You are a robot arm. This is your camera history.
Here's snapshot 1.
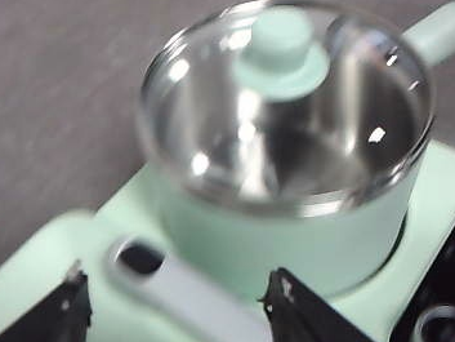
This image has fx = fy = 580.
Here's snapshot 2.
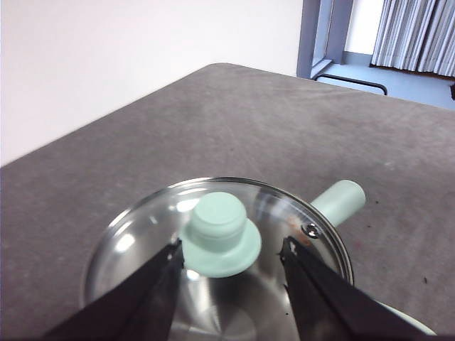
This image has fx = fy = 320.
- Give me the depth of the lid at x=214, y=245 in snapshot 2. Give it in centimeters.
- 17.5 centimetres.
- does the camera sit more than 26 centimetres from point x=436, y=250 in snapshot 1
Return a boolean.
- True
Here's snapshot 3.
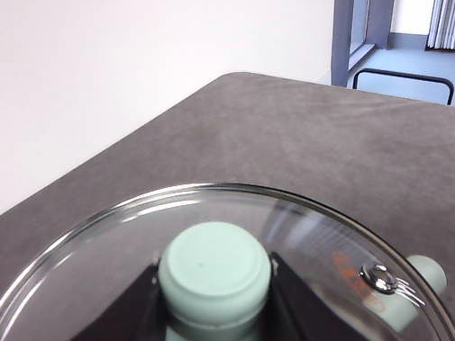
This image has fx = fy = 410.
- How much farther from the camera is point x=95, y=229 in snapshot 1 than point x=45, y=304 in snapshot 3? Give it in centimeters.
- 18.9 centimetres.
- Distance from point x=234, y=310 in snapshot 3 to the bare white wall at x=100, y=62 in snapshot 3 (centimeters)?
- 60.6 centimetres.
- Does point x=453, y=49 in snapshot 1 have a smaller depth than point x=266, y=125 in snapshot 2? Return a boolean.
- True
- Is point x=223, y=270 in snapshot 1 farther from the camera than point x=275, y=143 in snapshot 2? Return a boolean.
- False
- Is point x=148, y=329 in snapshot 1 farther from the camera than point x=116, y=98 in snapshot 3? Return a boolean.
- False
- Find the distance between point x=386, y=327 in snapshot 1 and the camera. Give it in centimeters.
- 32.9 centimetres.
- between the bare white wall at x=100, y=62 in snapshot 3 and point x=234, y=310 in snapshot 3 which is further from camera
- The bare white wall at x=100, y=62 in snapshot 3.
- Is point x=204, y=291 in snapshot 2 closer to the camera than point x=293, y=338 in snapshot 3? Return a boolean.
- False
